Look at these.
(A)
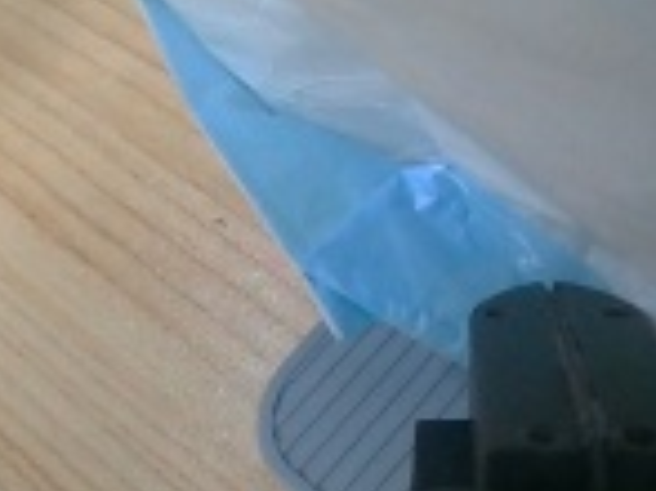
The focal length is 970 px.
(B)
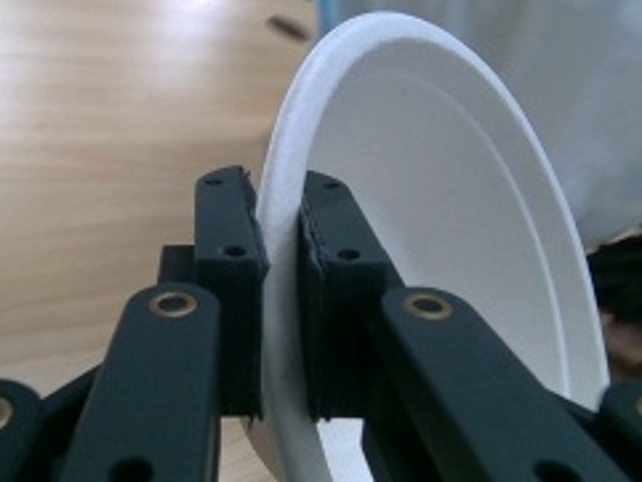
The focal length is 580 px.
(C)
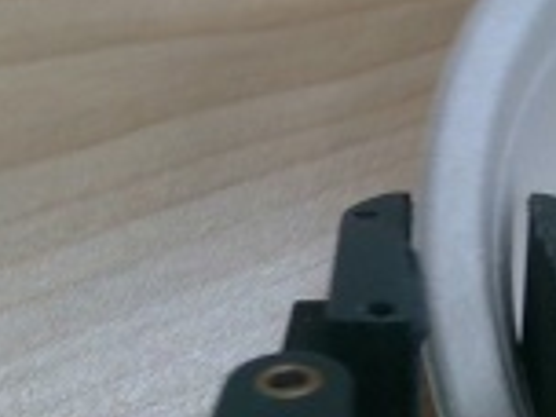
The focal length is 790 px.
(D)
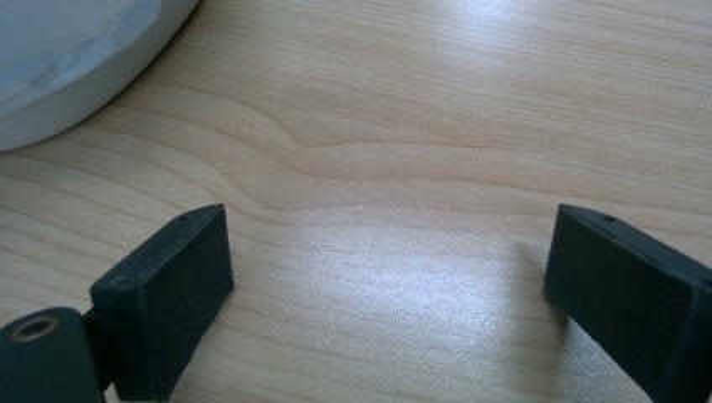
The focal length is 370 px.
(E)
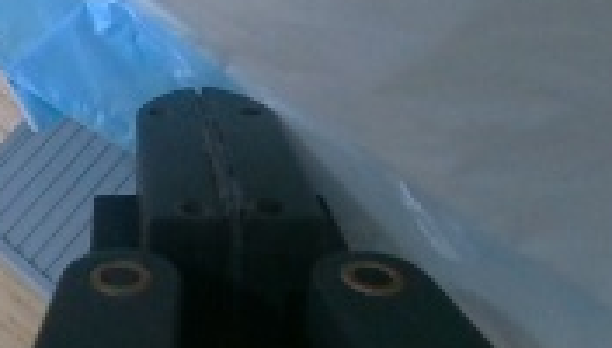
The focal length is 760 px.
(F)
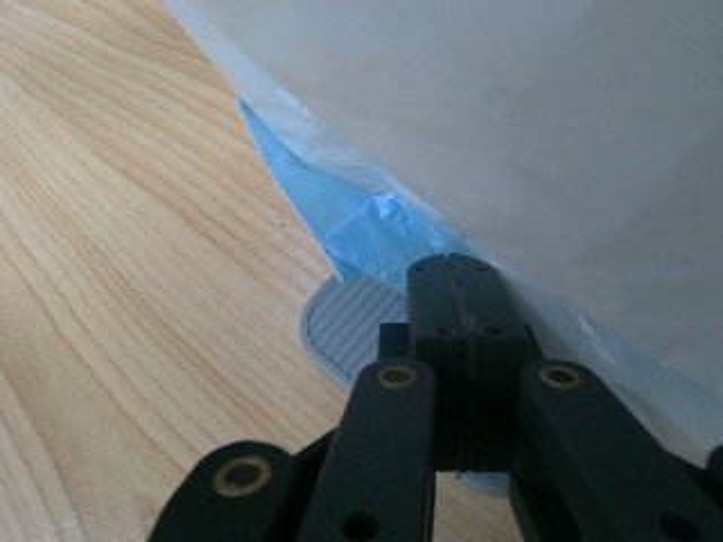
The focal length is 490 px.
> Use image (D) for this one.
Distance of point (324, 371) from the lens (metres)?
The depth is 0.090 m.
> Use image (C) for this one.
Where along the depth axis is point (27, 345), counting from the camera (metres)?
Estimated at 0.115 m.
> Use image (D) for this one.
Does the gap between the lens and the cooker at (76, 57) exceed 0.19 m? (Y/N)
N.
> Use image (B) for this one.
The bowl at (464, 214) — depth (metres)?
Somewhere near 0.214 m.
